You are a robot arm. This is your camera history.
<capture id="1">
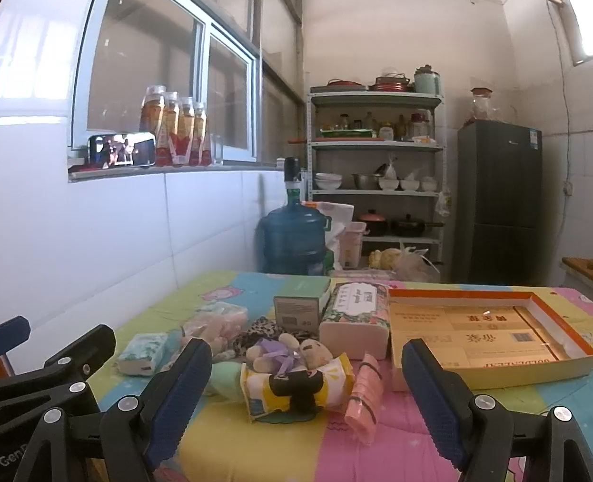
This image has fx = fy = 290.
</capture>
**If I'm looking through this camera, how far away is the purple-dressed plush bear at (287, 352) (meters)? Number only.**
0.298

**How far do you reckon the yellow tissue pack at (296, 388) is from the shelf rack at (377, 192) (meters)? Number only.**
1.885

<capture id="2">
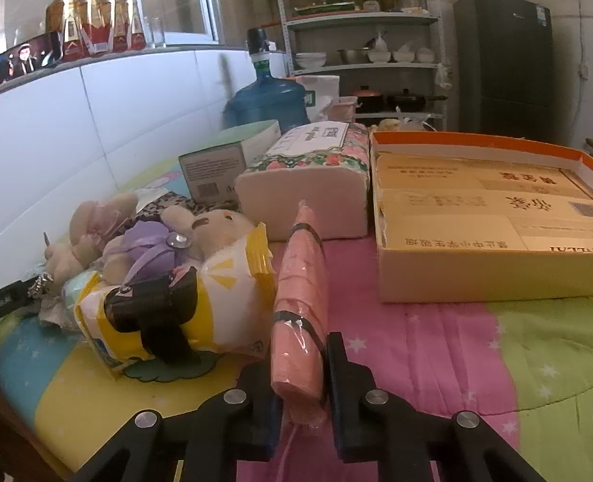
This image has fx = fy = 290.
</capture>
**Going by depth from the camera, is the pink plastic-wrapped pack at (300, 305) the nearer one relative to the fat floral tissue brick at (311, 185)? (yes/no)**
Yes.

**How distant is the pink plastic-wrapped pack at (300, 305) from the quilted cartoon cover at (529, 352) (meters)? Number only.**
0.110

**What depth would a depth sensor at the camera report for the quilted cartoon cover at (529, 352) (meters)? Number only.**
0.096

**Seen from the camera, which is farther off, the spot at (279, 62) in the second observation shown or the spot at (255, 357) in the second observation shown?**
spot at (279, 62) in the second observation shown

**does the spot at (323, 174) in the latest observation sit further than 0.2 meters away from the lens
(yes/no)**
No.

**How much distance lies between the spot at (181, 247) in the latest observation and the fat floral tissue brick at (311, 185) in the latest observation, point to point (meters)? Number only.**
0.085

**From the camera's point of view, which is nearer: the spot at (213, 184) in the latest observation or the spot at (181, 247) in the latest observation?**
spot at (181, 247) in the latest observation

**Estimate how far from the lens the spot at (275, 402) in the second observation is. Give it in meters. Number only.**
0.076

